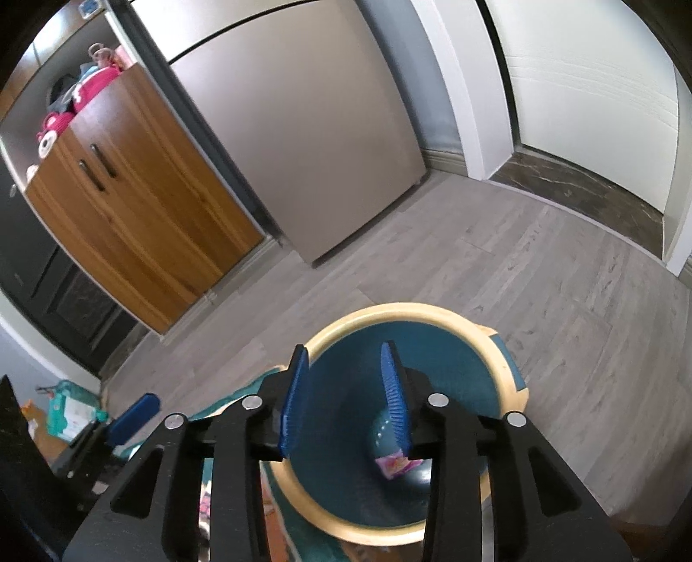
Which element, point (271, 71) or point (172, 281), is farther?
point (172, 281)

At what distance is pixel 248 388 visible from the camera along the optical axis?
341mm

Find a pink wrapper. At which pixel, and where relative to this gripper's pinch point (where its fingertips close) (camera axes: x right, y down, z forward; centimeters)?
(392,465), offset (7.5, 26.4, 24.0)

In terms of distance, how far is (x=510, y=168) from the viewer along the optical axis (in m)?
0.774

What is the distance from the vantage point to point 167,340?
0.890 metres

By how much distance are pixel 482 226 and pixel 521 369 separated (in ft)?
1.377

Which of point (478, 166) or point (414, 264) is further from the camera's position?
point (478, 166)

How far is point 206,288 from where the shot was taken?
904mm

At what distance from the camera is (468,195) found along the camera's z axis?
30.40 inches

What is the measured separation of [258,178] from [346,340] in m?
0.498

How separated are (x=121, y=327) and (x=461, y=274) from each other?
175.6 centimetres

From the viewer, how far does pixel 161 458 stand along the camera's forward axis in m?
0.047

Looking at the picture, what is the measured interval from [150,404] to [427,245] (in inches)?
27.81

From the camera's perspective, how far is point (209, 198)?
2.514 ft

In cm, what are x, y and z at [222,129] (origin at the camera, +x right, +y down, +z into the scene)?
(-29.3, -36.9, 50.1)

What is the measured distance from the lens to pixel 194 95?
419mm

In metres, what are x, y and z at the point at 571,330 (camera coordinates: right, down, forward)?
(0.456, 0.090, 0.393)

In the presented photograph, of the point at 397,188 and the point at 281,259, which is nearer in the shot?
the point at 397,188
